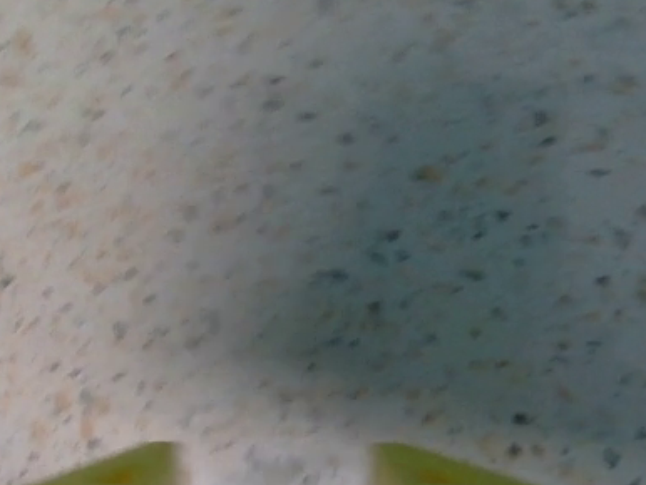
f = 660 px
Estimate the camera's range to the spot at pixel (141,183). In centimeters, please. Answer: The spot at pixel (141,183) sits about 11.5 cm away.
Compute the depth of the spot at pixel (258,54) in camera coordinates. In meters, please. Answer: The depth is 0.108 m.
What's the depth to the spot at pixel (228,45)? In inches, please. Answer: Its depth is about 4.3 in.
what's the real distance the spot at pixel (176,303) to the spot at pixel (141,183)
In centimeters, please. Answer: Roughly 2.3 cm.
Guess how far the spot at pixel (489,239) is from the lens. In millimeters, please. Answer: Roughly 105 mm.
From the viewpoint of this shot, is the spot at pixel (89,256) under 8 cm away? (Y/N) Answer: N
